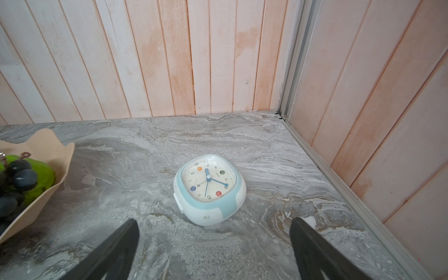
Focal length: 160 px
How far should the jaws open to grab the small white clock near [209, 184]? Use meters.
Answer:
0.095 meters.
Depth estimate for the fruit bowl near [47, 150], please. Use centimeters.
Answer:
27.3 centimeters.
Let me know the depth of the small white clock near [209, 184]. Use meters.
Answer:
0.221 meters.
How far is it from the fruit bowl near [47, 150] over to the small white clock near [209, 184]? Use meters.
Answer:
0.291 meters.
